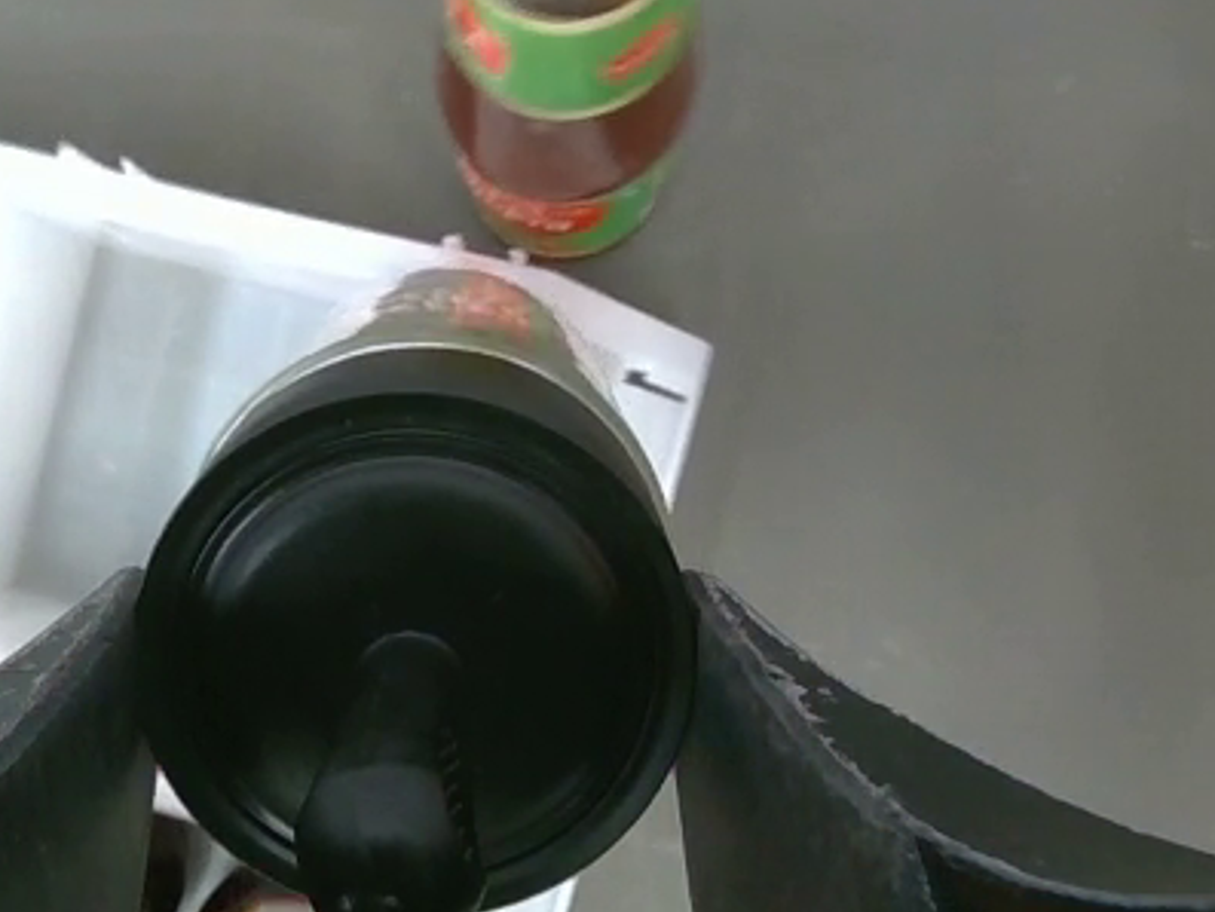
The width of the black cap is 5.9 cm.
